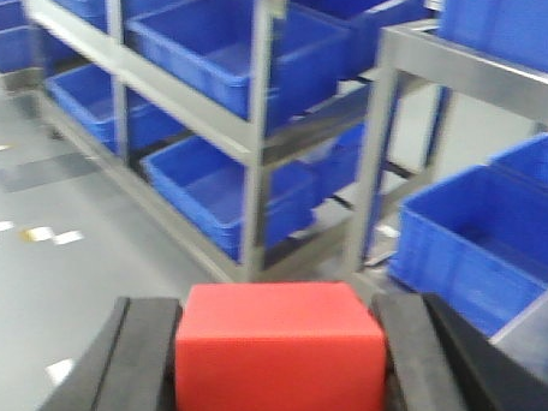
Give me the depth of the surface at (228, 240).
1.51 m
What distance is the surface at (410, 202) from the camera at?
1.16 m
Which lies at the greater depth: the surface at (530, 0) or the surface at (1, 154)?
the surface at (1, 154)
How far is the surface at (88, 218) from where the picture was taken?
1.93 m
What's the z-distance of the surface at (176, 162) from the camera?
1.78 m
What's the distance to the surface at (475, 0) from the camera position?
0.89 m
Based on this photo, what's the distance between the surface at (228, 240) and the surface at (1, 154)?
1.19 m
